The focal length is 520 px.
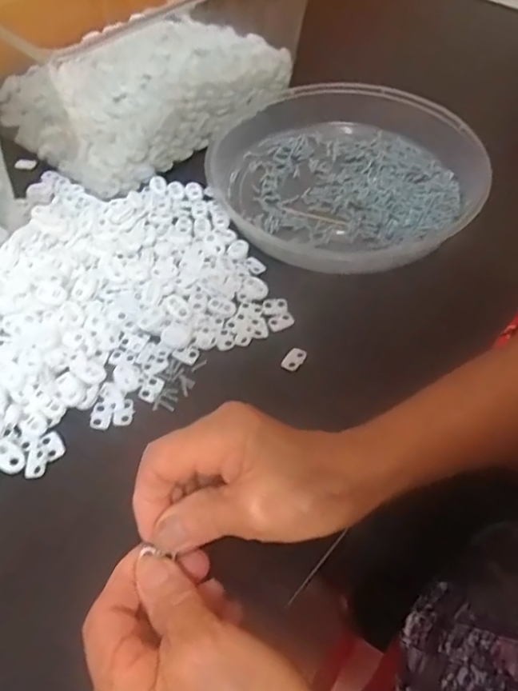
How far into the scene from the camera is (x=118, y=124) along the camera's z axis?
0.450 metres

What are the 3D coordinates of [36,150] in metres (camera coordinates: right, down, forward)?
(-0.216, -0.188, 0.507)

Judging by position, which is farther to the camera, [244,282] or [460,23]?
[460,23]

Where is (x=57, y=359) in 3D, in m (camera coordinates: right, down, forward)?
(-0.136, 0.009, 0.354)

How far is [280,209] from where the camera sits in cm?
46.0

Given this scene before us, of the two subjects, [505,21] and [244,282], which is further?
[505,21]

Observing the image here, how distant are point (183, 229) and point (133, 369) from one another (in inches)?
5.64

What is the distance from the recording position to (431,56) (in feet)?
2.539

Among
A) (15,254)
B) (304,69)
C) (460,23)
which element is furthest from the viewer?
(304,69)

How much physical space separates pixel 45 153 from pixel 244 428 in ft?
1.316

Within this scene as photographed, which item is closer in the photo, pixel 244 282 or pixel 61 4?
pixel 244 282

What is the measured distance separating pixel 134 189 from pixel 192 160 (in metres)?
0.071

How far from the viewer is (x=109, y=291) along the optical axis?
39.6 cm

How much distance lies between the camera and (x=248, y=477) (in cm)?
23.1

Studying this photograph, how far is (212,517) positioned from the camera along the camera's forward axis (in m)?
0.242

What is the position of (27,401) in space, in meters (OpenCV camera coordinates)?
(-0.151, 0.037, 0.342)

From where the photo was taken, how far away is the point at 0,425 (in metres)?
0.333

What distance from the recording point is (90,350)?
363 mm

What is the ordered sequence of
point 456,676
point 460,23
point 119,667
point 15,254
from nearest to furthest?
1. point 119,667
2. point 456,676
3. point 15,254
4. point 460,23

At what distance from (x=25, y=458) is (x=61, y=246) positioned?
171 mm

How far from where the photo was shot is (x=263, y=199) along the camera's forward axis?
470 millimetres

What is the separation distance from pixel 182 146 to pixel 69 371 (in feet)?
0.841

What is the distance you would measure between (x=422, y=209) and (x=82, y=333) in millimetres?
296
